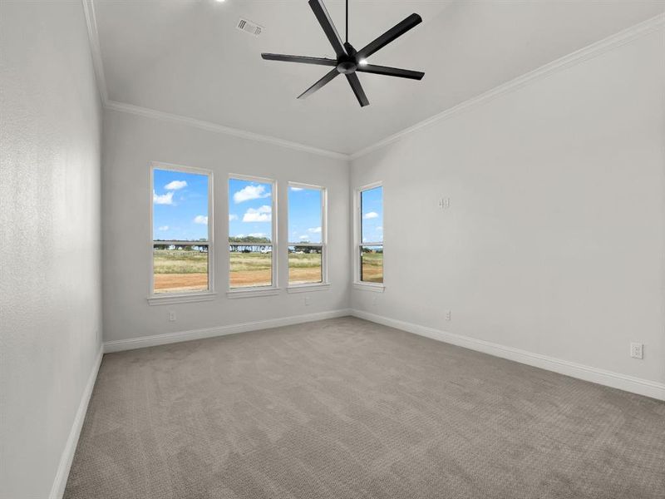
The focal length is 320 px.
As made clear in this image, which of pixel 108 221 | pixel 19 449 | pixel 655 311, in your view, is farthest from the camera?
pixel 108 221

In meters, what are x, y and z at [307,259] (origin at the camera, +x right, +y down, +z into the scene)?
(-0.43, 0.18, 5.54)

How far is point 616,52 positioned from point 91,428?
509 cm

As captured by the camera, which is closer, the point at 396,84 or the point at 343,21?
the point at 343,21

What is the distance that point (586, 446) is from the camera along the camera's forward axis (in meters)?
1.96

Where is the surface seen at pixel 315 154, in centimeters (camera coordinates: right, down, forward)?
(-30, -166, 550)

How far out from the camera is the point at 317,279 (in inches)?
222

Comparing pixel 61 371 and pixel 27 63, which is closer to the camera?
pixel 27 63

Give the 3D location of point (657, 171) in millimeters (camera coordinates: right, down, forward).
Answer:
(2626, -629, 2557)

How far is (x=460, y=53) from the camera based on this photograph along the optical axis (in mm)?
3316

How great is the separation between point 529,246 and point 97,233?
180 inches

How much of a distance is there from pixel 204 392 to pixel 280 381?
667 millimetres

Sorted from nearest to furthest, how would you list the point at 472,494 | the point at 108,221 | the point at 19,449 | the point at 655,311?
the point at 19,449 → the point at 472,494 → the point at 655,311 → the point at 108,221

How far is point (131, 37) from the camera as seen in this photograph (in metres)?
2.93

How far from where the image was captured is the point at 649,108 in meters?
2.59

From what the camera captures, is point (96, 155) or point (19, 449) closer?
point (19, 449)

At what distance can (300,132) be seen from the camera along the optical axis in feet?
16.1

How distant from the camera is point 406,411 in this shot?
94.7 inches

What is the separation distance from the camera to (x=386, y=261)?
513cm

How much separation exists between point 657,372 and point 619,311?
51cm

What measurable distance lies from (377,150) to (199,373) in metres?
4.17

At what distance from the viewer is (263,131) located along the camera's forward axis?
4.79m

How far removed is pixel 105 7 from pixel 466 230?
4.18 meters
